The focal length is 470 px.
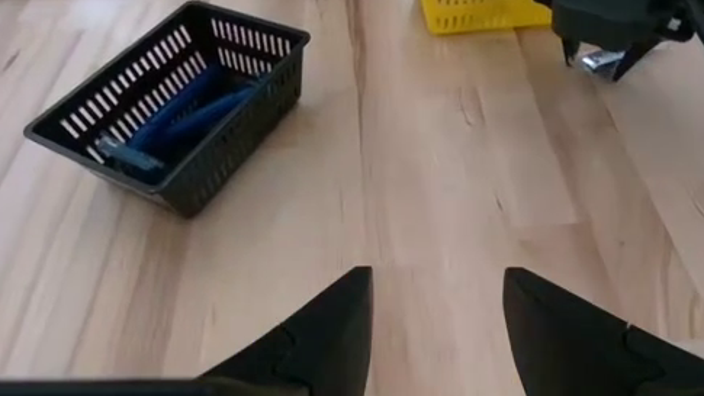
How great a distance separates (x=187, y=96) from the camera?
14.61 inches

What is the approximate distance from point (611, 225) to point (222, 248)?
24.0 cm

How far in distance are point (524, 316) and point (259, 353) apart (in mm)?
51

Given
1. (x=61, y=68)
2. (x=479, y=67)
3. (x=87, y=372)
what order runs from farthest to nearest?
(x=61, y=68)
(x=479, y=67)
(x=87, y=372)

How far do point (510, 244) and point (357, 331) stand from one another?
21.2cm

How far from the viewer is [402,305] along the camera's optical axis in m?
0.261

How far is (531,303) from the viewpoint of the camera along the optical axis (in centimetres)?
8.4

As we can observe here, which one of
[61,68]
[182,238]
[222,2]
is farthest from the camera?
[222,2]

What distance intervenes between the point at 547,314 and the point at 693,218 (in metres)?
0.262

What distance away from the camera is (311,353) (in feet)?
0.220

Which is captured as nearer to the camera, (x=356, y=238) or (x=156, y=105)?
(x=356, y=238)

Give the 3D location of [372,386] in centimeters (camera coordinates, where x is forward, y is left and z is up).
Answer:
(23.6, -1.1, -9.6)

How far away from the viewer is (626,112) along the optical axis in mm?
328

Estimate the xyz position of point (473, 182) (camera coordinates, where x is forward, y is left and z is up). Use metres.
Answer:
(0.306, -0.081, 0.011)

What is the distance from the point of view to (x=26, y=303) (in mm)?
291

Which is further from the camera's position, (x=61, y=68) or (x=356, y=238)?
(x=61, y=68)

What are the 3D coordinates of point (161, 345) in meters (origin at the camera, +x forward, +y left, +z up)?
(0.264, 0.103, -0.081)

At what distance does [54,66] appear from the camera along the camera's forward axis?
1.424 ft

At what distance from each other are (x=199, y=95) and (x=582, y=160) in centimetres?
28.9

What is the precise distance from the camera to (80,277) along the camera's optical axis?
0.975 feet

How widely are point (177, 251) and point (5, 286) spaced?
10.3cm

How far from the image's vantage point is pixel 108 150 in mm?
327

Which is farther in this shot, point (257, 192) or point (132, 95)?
point (132, 95)
